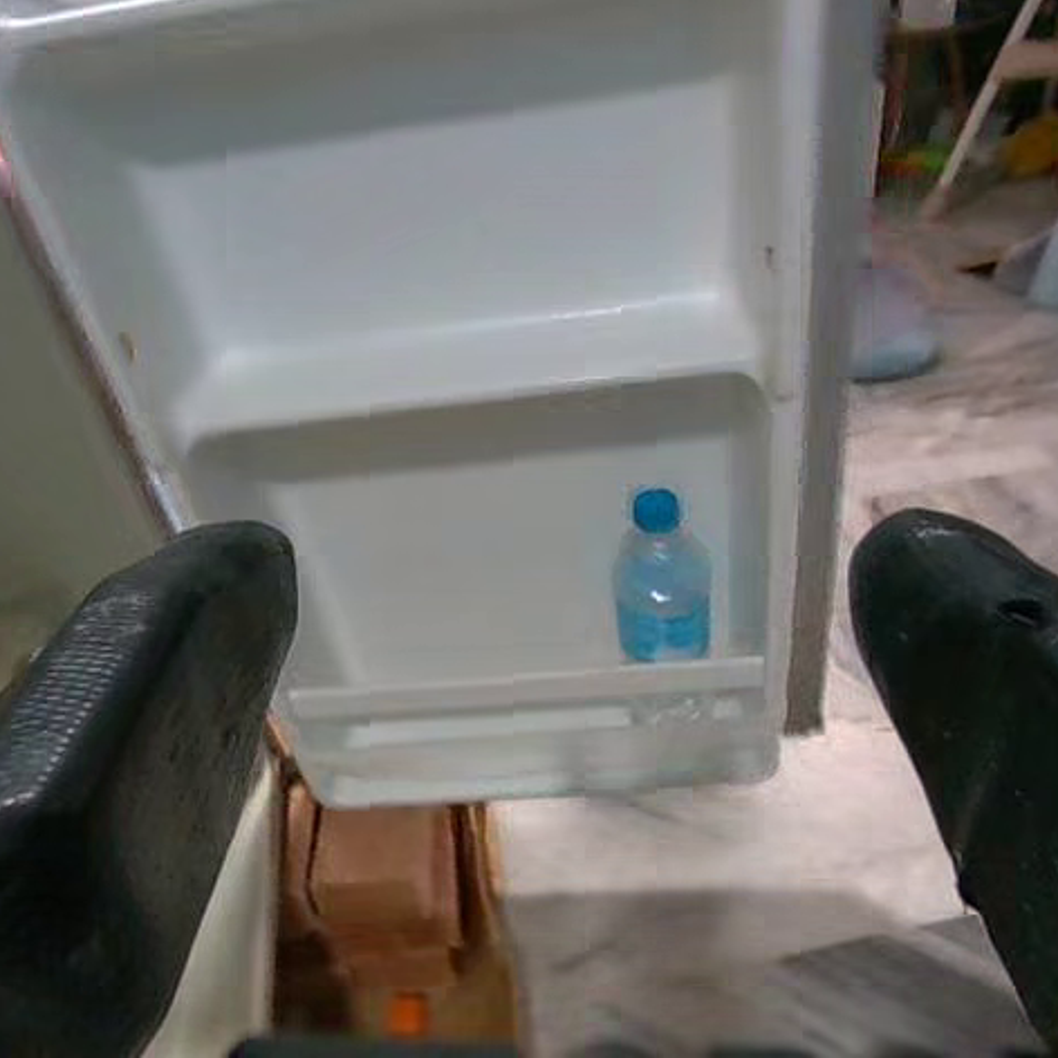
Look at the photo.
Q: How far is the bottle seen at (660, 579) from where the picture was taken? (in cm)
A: 56
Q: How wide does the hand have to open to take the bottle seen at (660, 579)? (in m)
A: 0.06
